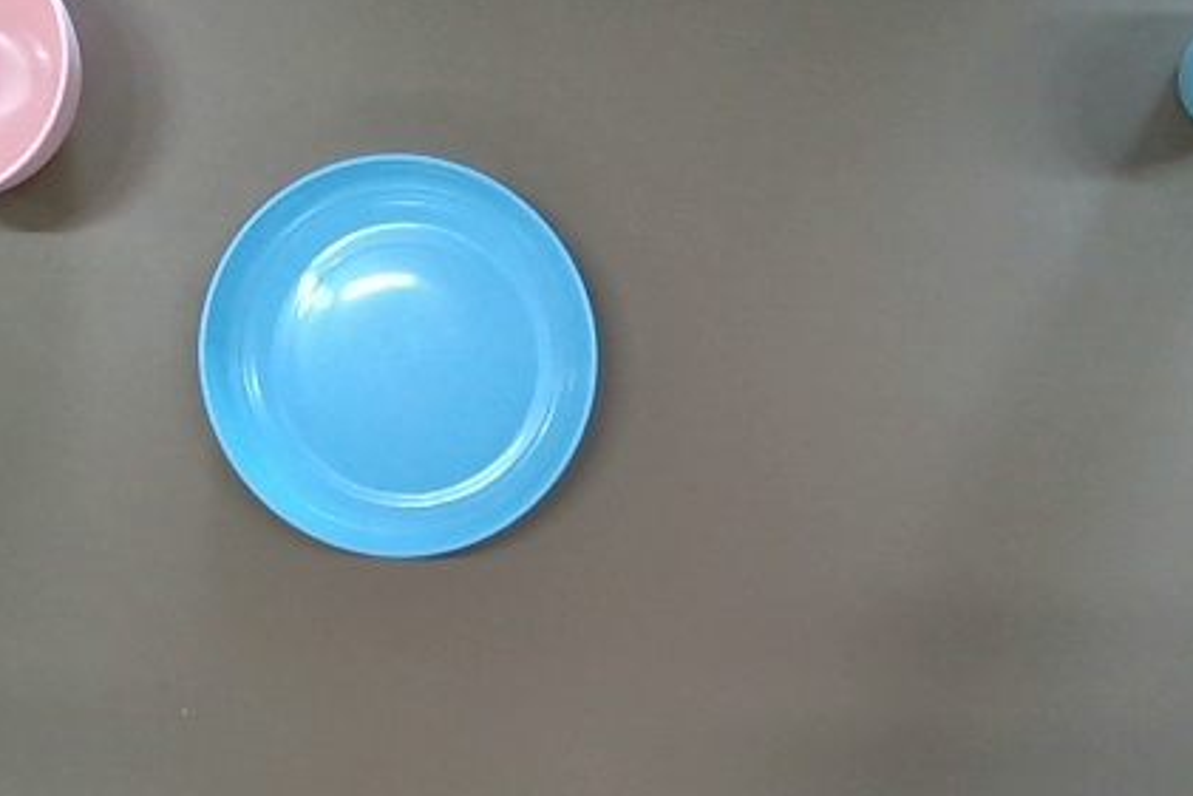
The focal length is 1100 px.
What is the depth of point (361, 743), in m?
0.593
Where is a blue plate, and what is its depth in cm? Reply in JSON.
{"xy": [398, 332], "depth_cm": 56.6}
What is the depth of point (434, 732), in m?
0.591
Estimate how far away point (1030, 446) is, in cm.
56.1
